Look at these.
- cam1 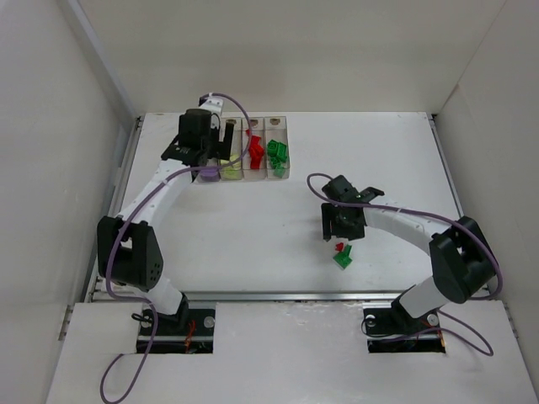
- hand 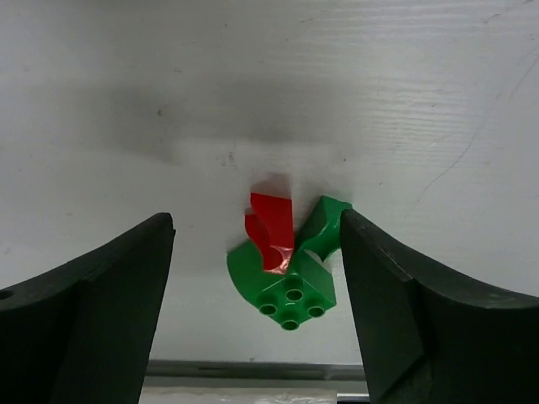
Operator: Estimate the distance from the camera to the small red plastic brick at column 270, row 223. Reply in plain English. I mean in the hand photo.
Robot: The camera is 16.8 cm from the small red plastic brick at column 270, row 223.
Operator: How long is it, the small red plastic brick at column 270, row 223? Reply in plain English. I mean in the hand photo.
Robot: Roughly 3.3 cm.
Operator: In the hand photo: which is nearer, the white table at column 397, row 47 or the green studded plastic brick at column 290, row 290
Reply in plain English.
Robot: The white table.
